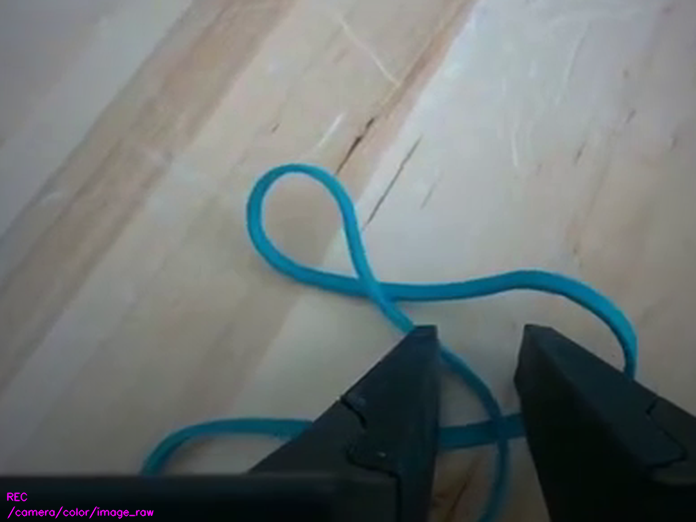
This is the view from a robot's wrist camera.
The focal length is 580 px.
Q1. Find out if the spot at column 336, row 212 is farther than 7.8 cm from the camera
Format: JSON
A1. {"result": true}

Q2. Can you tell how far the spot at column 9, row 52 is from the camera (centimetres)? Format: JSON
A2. {"result_cm": 13.5}

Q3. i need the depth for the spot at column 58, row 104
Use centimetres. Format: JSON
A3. {"result_cm": 12.7}

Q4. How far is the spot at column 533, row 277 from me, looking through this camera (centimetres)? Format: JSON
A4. {"result_cm": 9.3}

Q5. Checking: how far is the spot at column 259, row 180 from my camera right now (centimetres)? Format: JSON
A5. {"result_cm": 10.9}

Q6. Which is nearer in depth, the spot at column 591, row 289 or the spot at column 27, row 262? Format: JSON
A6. {"result": "spot at column 591, row 289"}

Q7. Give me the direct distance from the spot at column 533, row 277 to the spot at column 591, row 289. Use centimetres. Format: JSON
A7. {"result_cm": 0.9}

